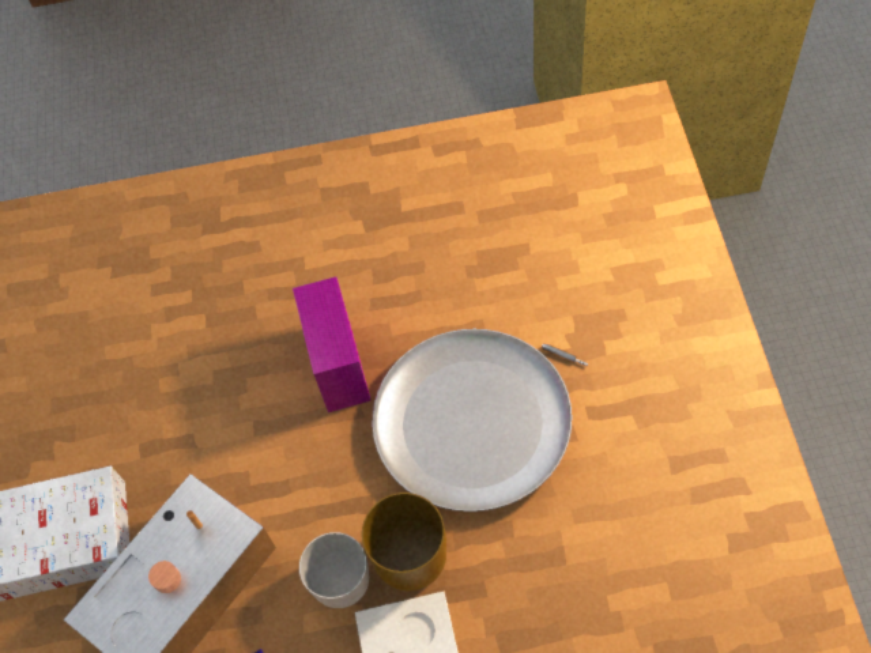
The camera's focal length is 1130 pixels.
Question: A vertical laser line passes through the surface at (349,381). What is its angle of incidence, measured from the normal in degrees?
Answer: Approx. 90 degrees

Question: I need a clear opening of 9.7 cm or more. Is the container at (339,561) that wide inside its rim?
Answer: No

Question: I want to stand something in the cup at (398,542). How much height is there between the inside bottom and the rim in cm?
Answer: Approx. 6.3 cm

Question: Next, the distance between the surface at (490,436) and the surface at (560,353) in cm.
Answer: Approx. 11.8 cm

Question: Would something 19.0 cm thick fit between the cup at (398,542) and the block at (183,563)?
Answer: No

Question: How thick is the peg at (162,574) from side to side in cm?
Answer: Approx. 2.6 cm

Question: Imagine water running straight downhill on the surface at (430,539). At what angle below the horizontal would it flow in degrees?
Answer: Approx. 1 degree

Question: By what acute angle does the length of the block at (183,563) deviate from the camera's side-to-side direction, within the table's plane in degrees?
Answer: Approx. 54 degrees

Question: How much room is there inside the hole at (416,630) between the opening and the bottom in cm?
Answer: Approx. 0.4 cm

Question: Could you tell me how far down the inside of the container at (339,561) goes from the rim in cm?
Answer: Approx. 4.2 cm

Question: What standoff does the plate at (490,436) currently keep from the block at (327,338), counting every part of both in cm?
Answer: Approx. 0.9 cm

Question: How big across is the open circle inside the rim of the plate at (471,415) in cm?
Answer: Approx. 20.1 cm

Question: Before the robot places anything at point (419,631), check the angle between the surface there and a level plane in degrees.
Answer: Approx. 0 degrees

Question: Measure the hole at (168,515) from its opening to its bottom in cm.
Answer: Approx. 1.9 cm

